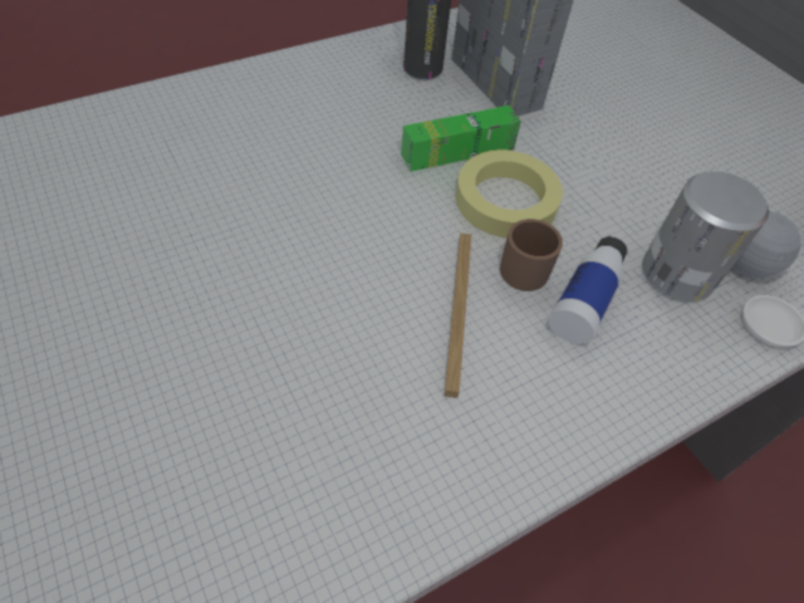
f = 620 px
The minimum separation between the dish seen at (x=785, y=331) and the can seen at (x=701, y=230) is 0.03 m.
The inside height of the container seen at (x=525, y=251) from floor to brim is 0.05 m.
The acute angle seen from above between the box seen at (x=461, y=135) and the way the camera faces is 65°.
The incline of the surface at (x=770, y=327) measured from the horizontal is 0°.
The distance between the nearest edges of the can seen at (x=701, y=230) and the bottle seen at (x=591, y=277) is 0.02 m.
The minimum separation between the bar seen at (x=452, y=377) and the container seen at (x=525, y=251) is 0.03 m.
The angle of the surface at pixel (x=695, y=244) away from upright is 0°.
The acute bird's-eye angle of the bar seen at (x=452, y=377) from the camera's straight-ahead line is 3°.
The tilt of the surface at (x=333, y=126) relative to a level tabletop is 0°.
